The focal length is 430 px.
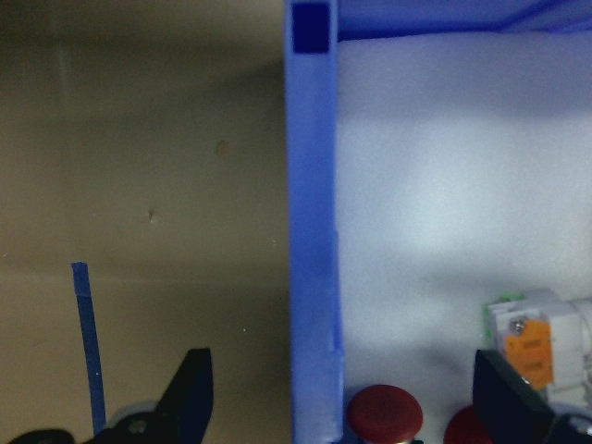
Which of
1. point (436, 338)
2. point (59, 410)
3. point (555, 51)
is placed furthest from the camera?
point (59, 410)

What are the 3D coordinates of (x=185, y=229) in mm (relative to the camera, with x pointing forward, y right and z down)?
(246, -66, 4)

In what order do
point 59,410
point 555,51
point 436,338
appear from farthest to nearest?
point 59,410
point 436,338
point 555,51

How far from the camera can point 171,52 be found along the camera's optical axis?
226 millimetres

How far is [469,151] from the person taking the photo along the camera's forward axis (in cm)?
22.8

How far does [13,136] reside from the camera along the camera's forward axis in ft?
0.789

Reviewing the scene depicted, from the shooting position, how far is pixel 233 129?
0.761 ft

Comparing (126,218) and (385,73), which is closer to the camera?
(385,73)

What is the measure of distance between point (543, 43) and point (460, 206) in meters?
0.090

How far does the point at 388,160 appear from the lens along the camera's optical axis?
232 mm

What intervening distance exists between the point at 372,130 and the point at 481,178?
6.4 centimetres

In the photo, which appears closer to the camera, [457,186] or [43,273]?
[457,186]

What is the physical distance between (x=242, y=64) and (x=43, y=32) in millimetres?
109

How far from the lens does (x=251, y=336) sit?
0.258 m

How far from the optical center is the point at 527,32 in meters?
0.212

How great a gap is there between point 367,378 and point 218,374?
91 mm

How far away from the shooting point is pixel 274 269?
247 millimetres

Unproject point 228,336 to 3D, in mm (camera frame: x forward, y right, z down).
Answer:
(260, -44, 69)

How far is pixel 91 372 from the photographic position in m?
0.272

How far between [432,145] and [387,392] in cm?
13.8

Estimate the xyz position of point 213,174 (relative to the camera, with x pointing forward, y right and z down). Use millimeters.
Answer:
(238, -48, -27)

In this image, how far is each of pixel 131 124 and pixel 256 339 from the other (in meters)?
0.143
